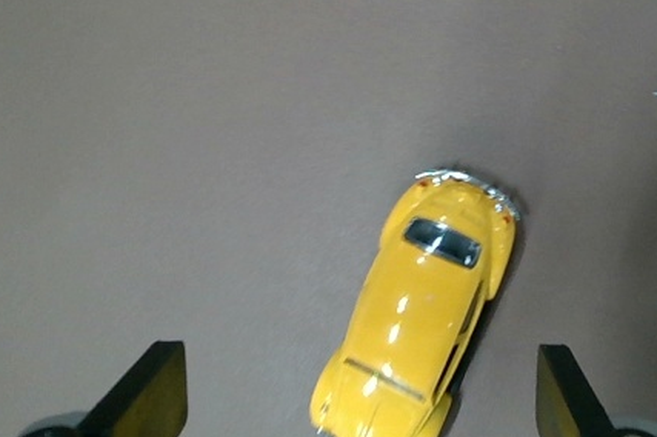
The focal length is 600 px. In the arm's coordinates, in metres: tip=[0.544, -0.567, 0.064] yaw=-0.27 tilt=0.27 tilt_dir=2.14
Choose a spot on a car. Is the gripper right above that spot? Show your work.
Car: at (382, 399)
Where the gripper would land: (387, 333)
Offset right in the picture: about -0.003 m
Offset up in the picture: about -0.022 m
Picture right, in the arm's axes = (cos(yaw), sin(yaw)) = (cos(-0.27), sin(-0.27)) = (0.964, -0.267)
Picture up, in the arm's axes = (-sin(yaw), cos(yaw)) = (0.267, 0.964)
Move = offset right * picture right + offset up * picture up = -0.003 * (0.964, -0.267) + (-0.022) * (0.267, 0.964) = (-0.009, -0.020) m
Goal = tip + move = (0.544, -0.567) + (-0.009, -0.020) = (0.535, -0.587) m
Distance to move = sqrt((-0.009)^2 + (-0.020)^2) = 0.022 m
Lined up (within 0.02 m)? 0.022 >= 0.02, so no
